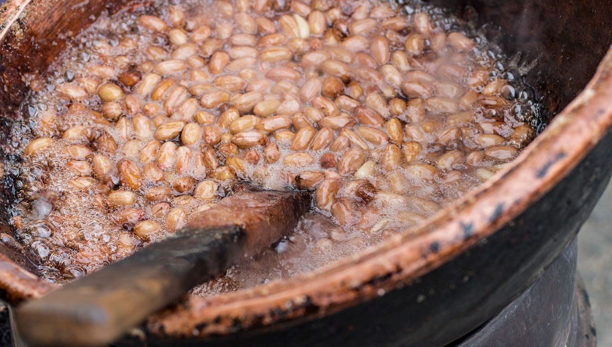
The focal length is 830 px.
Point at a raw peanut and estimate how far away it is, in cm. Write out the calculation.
Location: (337, 122)
Endpoints: (318, 123), (354, 121)
Span in the image = sqrt((354 - 318)^2 + (123 - 121)^2) = 36 px
True span ≈ 1.6 cm
Depth = focal length * true span / span in the image = 830 * 1.6 / 36 = 36.9 cm
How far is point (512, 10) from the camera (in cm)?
38.6
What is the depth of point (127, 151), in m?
0.367
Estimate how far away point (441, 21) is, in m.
0.414
